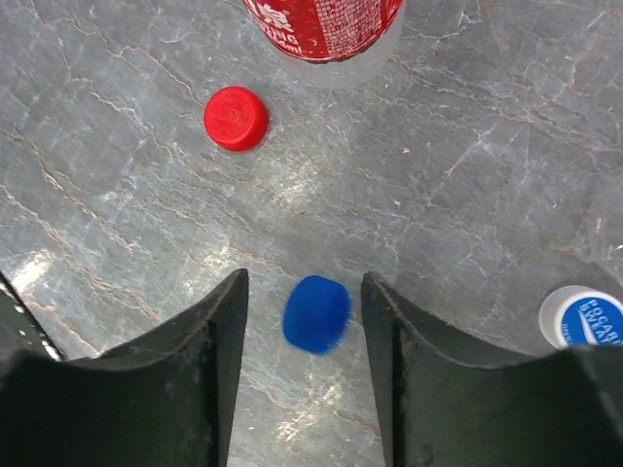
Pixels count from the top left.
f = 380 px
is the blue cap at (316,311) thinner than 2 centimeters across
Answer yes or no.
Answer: No.
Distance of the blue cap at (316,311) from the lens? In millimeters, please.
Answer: 183 millimeters.
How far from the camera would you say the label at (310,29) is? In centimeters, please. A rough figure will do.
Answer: 13 centimeters.
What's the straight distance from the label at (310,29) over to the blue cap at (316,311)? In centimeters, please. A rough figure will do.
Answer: 12 centimeters.
